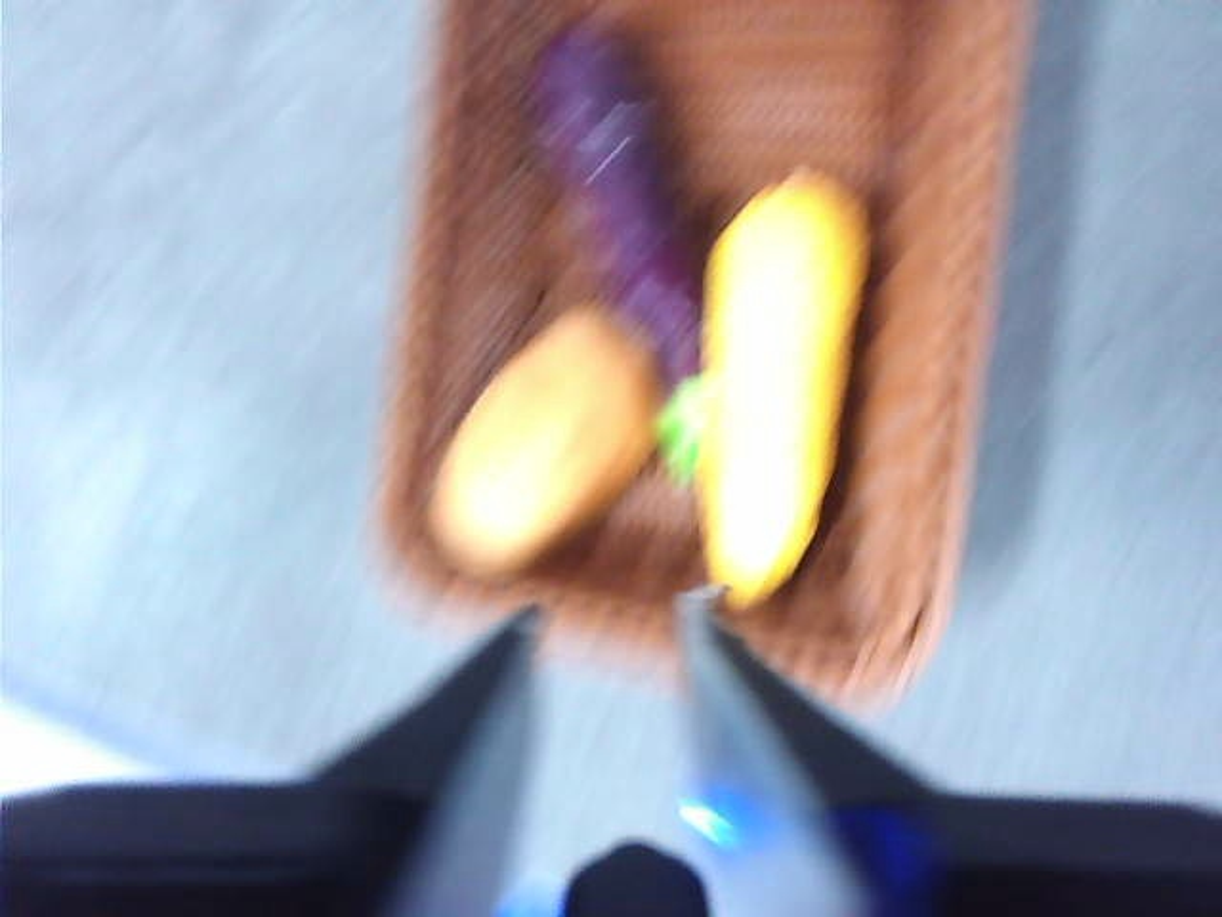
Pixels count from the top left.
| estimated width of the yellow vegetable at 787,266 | 0.045 m |
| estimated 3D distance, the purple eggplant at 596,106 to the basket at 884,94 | 0.107 m |
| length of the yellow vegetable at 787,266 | 0.164 m |
